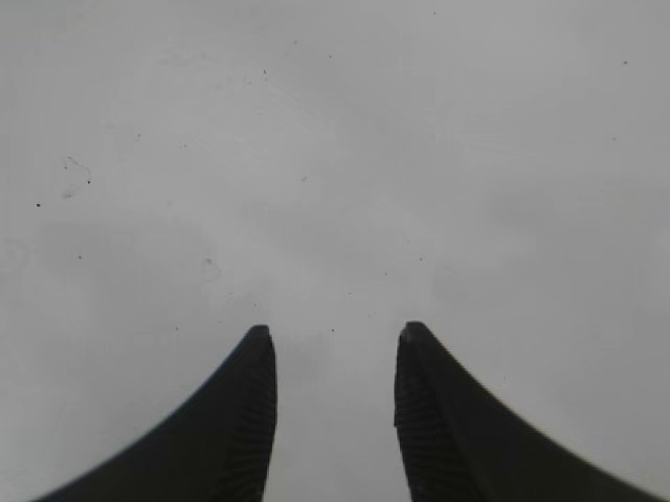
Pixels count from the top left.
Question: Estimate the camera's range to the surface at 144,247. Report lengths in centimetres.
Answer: About 28.7 centimetres.

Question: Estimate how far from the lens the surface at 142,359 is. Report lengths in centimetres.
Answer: Close to 30.2 centimetres.

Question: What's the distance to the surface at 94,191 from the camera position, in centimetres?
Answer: The surface at 94,191 sits about 28.0 centimetres away.

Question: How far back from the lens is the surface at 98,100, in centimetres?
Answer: 26.9 centimetres.

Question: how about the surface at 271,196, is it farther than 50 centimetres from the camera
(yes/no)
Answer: No

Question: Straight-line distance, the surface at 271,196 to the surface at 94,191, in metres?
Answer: 0.096 metres

